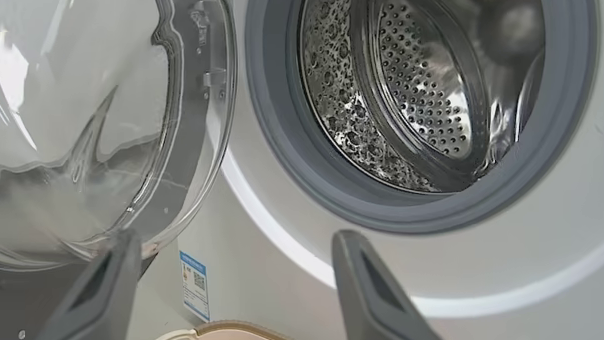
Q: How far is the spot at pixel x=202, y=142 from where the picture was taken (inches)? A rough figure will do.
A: 16 inches
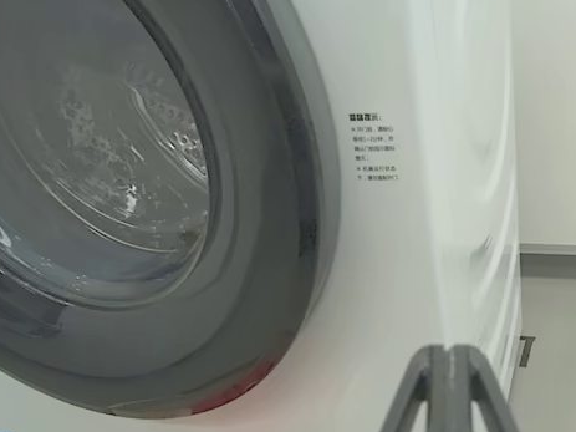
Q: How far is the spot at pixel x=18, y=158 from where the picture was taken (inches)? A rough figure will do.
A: 24 inches
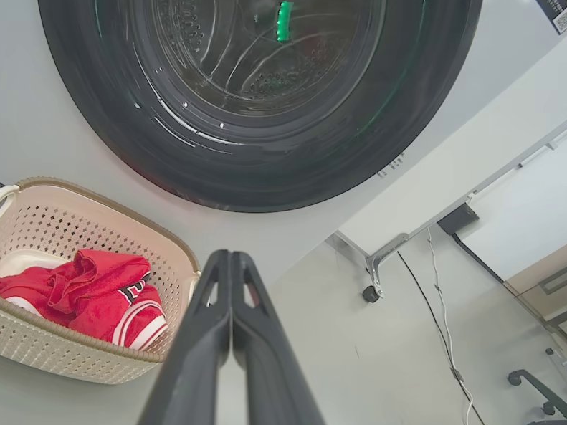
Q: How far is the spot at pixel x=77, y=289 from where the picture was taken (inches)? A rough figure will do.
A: 16 inches
